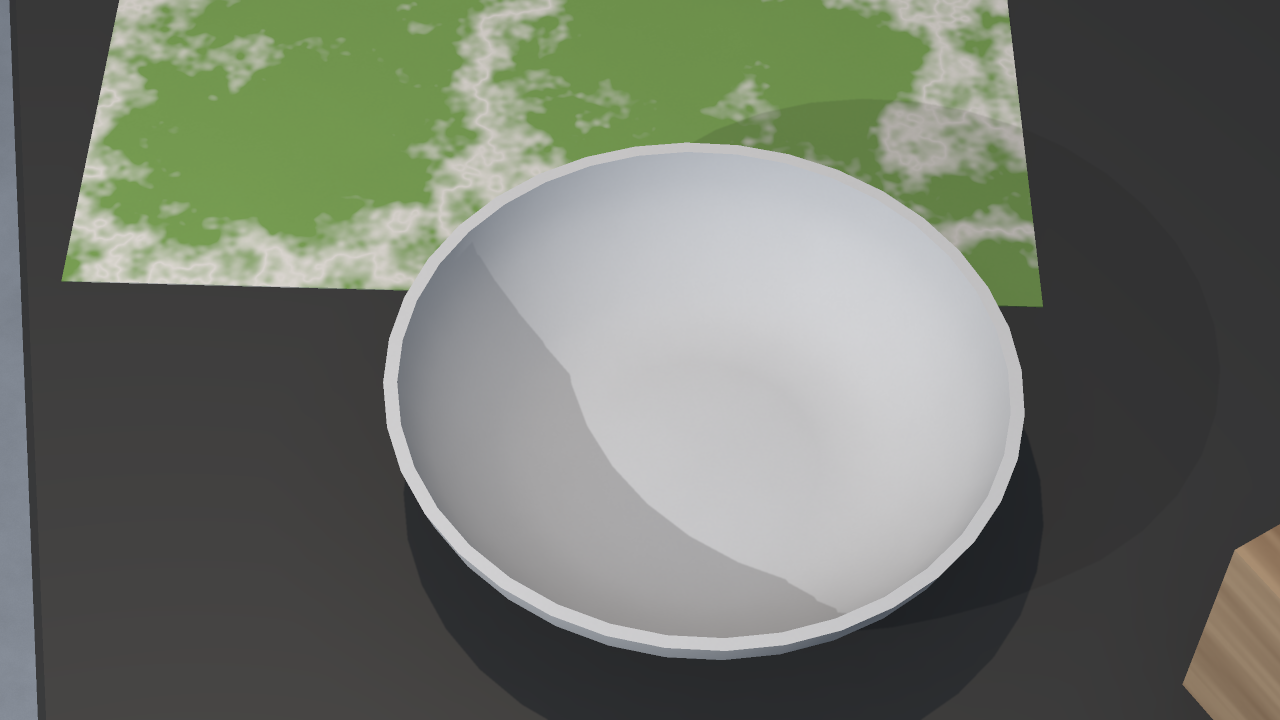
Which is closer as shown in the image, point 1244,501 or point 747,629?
point 747,629

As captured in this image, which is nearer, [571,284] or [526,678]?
[526,678]

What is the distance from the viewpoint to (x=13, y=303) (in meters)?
1.74

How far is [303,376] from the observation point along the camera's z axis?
572mm

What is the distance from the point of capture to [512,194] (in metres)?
0.56

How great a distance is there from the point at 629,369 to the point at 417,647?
0.283 ft

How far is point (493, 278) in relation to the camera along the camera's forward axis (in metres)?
0.56

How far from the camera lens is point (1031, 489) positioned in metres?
0.56

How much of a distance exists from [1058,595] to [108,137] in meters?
0.26

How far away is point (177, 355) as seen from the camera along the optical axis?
1.887 ft

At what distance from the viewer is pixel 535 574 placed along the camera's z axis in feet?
1.72

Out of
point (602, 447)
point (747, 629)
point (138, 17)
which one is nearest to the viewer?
point (747, 629)

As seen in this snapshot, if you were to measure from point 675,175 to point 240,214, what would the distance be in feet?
0.36

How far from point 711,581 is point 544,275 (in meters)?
0.09

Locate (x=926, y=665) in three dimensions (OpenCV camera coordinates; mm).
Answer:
(62, 66, 528)

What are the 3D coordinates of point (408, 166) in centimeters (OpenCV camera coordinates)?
(-5.8, -4.8, 61.4)

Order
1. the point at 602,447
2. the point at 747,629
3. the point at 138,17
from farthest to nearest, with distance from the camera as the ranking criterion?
the point at 138,17 > the point at 602,447 > the point at 747,629

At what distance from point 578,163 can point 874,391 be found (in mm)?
86

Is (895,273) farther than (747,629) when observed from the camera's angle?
Yes

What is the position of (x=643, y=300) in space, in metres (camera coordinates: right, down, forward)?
(0.001, -0.014, 0.579)

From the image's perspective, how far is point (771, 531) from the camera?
0.54m

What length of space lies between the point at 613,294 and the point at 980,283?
87 millimetres

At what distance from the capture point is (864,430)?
561 millimetres
